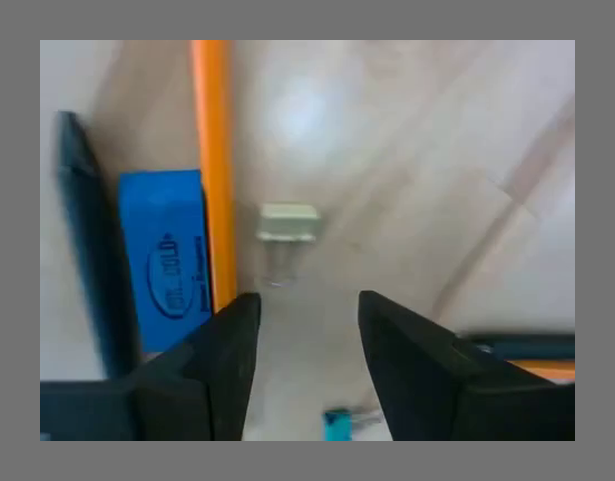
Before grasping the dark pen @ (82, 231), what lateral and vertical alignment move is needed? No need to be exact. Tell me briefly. 6cm left and 3cm up in the gripper frame.
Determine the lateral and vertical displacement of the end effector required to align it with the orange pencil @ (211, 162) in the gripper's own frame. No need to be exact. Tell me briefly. That's 2cm left and 4cm up.
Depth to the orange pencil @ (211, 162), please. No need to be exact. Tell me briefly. Estimated at 9cm.
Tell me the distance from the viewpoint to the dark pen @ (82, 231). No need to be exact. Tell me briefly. About 9cm from the camera.
